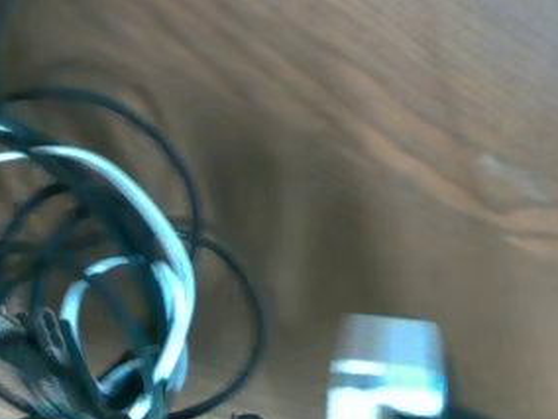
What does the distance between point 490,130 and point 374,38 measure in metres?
0.13

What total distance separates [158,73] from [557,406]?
425 millimetres

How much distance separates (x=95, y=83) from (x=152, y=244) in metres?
0.08

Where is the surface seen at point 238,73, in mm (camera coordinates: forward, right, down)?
(331, -22, -70)

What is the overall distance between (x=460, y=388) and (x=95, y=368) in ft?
0.91

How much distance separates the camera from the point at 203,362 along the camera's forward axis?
0.32 m

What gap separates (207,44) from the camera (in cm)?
31.9

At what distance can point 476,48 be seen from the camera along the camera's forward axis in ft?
1.50

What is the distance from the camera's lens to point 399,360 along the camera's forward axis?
16.9 centimetres

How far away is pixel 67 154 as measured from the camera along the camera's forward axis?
10.26 inches

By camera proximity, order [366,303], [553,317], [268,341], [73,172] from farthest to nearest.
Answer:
[553,317]
[366,303]
[268,341]
[73,172]

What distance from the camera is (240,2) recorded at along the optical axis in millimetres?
331

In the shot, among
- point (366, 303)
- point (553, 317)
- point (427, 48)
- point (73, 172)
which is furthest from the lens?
point (553, 317)

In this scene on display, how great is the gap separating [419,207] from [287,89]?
12.8 cm

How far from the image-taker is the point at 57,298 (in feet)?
0.83

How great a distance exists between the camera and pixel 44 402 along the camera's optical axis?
239 mm

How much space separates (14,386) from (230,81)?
180mm

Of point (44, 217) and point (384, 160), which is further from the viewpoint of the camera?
point (384, 160)

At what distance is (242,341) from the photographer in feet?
1.10

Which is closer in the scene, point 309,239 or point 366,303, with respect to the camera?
point 309,239

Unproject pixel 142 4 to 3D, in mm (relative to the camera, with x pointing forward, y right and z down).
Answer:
(295, -64, -96)

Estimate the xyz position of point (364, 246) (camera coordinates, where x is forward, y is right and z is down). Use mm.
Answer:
(392, 49, 23)

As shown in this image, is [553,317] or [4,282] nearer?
[4,282]
